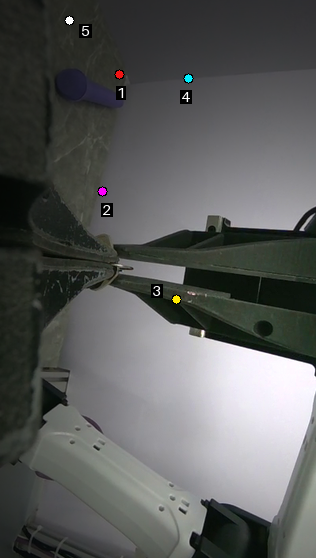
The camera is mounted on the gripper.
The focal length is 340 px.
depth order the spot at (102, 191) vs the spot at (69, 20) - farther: the spot at (102, 191)
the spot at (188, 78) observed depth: 81.0 centimetres
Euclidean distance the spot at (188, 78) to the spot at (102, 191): 33.9 centimetres
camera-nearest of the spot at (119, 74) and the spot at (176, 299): the spot at (176, 299)
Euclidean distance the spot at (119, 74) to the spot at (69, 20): 21.0 centimetres
